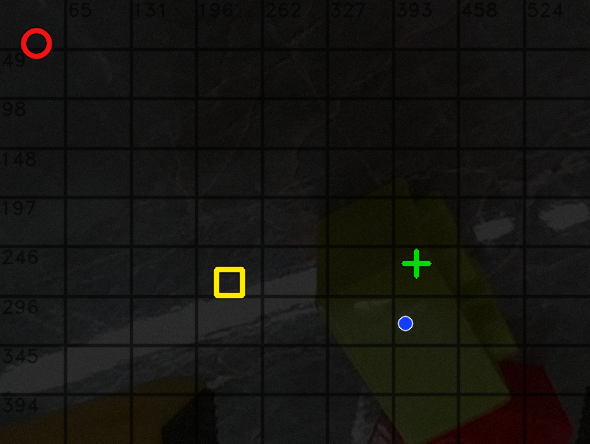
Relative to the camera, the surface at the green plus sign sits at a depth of 10 cm.
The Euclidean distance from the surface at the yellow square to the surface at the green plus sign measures 5 cm.
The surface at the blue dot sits 11 cm from the camera.
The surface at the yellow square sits 14 cm from the camera.
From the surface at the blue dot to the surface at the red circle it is 8 cm.
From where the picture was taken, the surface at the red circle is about 12 cm away.
